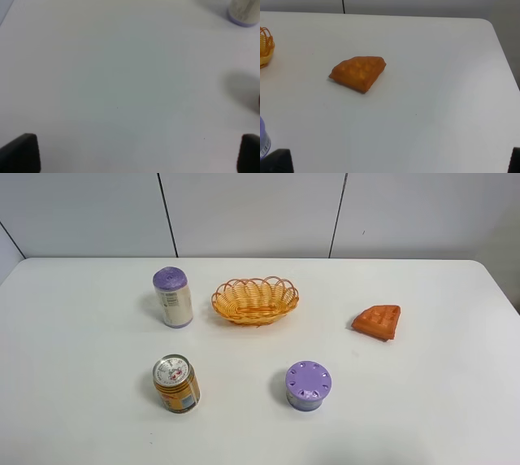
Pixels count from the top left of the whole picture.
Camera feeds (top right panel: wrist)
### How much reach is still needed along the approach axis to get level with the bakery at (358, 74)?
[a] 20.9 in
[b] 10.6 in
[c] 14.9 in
c

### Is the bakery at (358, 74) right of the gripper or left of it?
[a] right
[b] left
b

